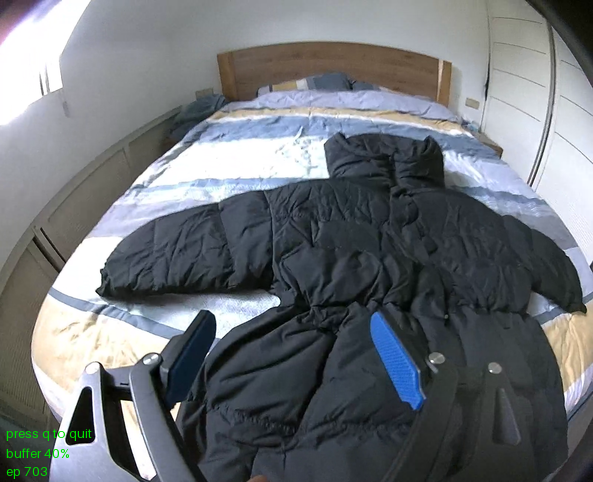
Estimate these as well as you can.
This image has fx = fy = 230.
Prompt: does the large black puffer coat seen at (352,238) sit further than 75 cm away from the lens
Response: no

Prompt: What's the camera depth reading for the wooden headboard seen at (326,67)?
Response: 129.4 cm

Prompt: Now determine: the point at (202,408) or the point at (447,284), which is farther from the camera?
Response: the point at (447,284)

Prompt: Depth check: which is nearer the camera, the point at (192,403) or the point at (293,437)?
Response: the point at (293,437)

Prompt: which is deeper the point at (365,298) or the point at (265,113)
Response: the point at (265,113)

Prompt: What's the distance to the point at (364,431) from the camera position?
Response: 15.1 cm

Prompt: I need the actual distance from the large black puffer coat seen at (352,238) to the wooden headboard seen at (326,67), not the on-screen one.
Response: 165.0 cm

